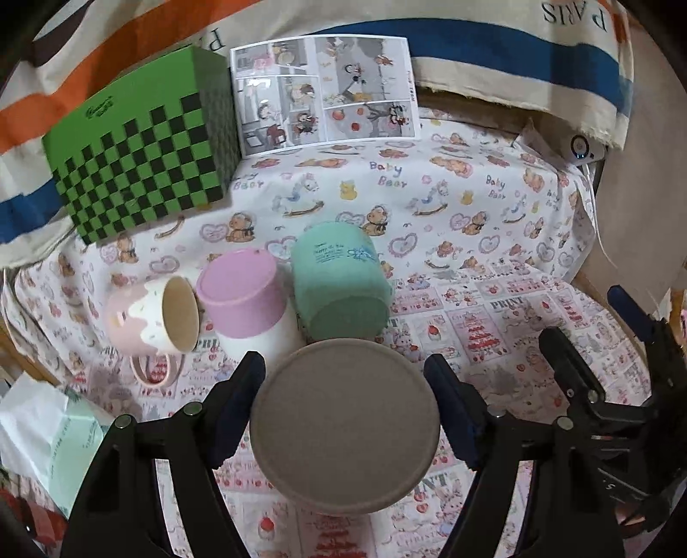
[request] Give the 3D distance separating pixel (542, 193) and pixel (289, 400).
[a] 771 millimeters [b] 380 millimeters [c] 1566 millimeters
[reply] [b]
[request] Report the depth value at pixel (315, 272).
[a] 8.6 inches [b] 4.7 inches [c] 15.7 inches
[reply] [a]
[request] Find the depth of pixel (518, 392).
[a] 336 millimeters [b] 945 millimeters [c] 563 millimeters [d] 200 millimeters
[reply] [d]
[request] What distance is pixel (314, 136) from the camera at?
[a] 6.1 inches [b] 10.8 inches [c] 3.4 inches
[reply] [b]
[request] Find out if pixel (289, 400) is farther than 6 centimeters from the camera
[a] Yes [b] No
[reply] [a]
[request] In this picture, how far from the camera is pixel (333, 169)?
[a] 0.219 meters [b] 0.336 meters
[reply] [a]
